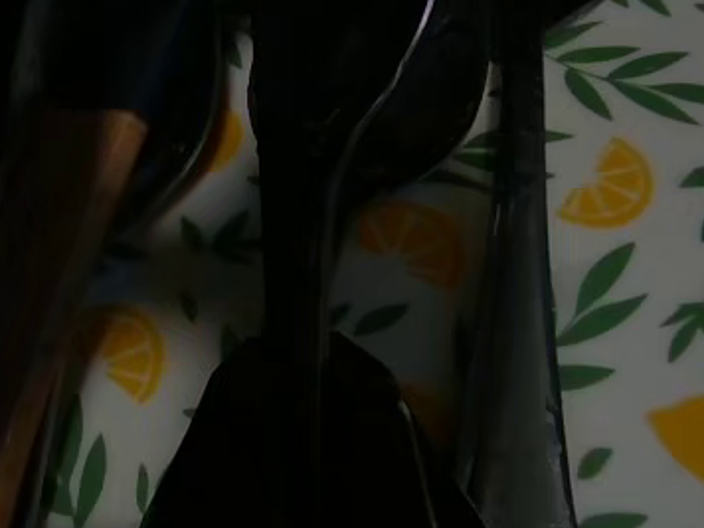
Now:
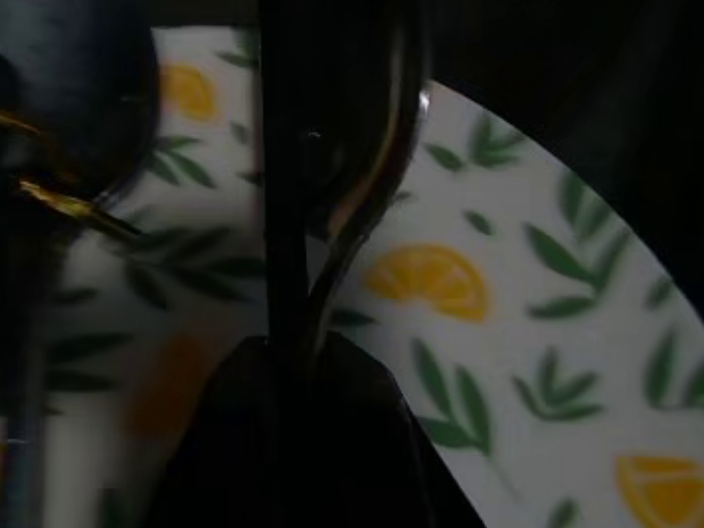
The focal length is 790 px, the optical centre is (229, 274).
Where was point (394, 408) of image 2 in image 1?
on the gripper
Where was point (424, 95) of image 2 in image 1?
moved
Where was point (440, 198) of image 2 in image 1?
out of view
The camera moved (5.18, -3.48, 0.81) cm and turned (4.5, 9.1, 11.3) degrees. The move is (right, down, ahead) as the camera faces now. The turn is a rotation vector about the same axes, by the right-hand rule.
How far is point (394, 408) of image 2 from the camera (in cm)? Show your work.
In image 1: it moves with the camera, so can't triangulate
Depth by eye ≈ 8.7 cm
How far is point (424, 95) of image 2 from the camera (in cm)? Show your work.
In image 1: it moved, so can't triangulate
Depth by eye ≈ 11.3 cm
